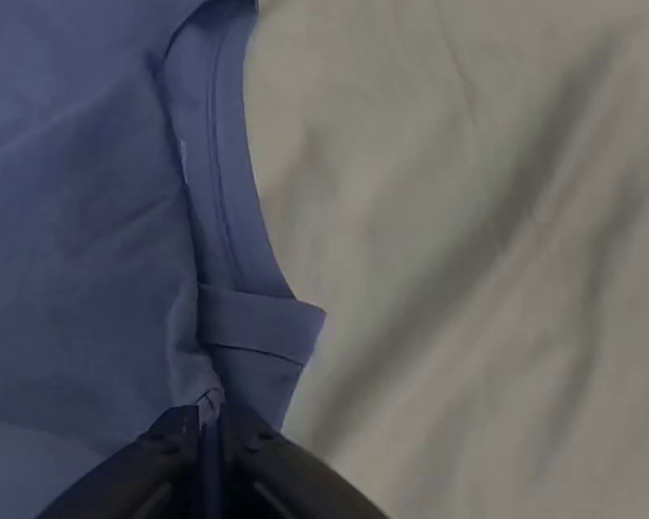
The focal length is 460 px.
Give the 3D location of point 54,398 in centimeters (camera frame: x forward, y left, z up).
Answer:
(16.8, 11.1, -6.2)

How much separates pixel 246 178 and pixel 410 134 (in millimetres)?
82

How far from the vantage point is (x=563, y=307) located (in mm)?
190

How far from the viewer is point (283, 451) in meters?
0.09

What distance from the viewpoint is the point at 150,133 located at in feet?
0.68

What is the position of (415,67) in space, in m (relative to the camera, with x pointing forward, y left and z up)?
(0.232, -0.052, 0.100)

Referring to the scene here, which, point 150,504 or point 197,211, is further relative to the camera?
point 197,211

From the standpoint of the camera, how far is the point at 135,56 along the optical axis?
0.22m

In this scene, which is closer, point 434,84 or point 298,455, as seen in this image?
point 298,455

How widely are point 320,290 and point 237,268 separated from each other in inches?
1.41

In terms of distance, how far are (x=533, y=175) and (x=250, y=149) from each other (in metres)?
0.14

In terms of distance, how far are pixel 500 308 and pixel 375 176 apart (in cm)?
8.0

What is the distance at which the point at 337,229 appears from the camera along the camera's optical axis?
201mm

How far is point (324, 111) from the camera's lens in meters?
0.22

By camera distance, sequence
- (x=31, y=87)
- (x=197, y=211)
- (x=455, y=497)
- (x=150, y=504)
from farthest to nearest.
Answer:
(x=31, y=87) > (x=197, y=211) > (x=455, y=497) > (x=150, y=504)

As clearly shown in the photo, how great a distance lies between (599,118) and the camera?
0.727 ft

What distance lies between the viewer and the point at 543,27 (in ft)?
0.80

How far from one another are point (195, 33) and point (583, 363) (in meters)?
0.25

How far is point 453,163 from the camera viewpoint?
0.21m

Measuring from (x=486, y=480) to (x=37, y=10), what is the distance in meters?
0.36

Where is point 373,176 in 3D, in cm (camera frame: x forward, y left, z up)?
(21.0, -2.3, 3.7)

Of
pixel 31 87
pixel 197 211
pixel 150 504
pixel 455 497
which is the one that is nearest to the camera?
pixel 150 504

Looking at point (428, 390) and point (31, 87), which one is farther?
point (31, 87)
